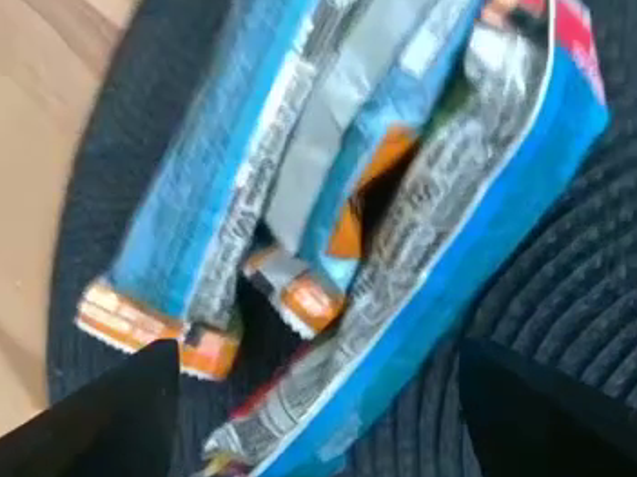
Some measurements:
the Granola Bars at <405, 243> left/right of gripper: right
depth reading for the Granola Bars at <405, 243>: 12 centimeters
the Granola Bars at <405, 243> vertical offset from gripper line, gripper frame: 2 centimeters up
